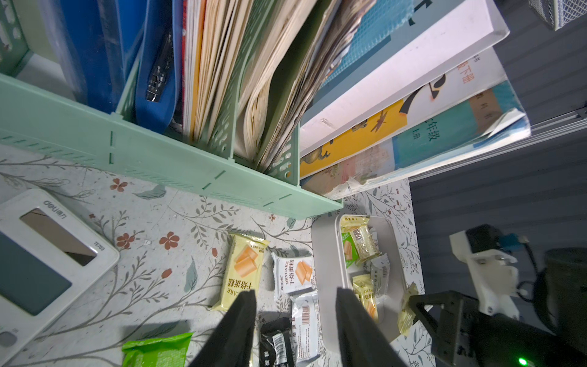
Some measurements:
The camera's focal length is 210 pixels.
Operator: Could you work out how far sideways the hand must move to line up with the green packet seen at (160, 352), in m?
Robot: 0.112m left
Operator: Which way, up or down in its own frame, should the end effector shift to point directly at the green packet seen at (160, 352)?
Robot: down
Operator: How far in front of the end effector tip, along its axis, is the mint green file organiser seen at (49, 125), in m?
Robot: about 0.077m
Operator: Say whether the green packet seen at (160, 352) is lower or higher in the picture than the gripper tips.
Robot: lower
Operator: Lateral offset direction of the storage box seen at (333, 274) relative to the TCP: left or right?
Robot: right
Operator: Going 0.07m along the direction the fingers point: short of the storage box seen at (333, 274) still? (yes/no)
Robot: yes
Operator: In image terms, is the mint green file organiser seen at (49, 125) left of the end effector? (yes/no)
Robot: yes
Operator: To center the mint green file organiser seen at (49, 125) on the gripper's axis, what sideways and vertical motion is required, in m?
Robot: 0.163m left and 0.058m up
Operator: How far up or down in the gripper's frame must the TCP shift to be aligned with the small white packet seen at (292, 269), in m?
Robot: 0.138m down
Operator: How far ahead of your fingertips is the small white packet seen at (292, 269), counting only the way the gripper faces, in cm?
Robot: about 13.9cm
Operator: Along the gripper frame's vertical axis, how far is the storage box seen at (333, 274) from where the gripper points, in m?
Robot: 0.161m down
